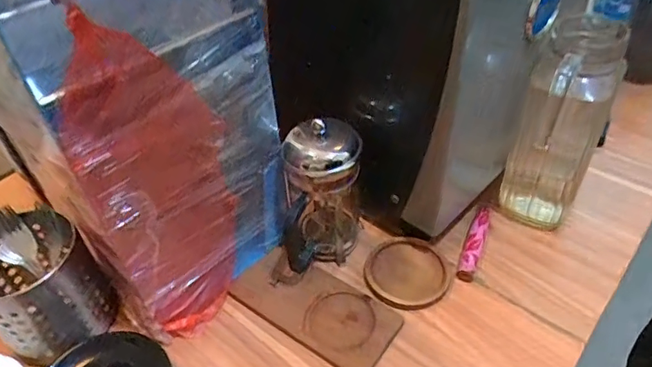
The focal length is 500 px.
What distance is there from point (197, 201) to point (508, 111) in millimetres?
419

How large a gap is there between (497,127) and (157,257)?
18.96 inches

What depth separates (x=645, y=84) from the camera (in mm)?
900

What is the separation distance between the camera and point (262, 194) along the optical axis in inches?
23.00

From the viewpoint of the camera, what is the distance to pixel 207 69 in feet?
1.454

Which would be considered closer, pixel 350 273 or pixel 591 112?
pixel 591 112

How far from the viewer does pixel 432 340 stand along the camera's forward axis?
0.547m

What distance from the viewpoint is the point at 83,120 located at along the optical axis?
1.257 ft

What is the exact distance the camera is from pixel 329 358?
0.538 m

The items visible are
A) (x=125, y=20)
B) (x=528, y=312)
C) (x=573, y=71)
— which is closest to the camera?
(x=125, y=20)

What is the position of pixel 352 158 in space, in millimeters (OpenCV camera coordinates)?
(28, -27, 542)

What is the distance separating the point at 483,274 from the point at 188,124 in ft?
1.247

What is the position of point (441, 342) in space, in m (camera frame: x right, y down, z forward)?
(0.127, 0.174, 0.546)

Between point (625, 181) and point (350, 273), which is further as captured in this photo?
point (625, 181)

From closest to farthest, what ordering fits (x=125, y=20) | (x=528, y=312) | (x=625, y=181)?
(x=125, y=20)
(x=528, y=312)
(x=625, y=181)

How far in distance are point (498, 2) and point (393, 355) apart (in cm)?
40.3

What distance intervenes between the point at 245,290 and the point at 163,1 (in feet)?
1.171

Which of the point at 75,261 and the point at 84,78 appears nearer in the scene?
the point at 84,78

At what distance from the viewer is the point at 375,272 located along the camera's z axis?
607 millimetres

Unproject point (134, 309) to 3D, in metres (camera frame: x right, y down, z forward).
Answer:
(-0.208, 0.137, 0.543)

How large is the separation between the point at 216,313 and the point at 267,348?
77 millimetres

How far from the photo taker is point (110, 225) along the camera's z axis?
1.474 feet

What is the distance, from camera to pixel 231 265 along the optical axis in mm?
595
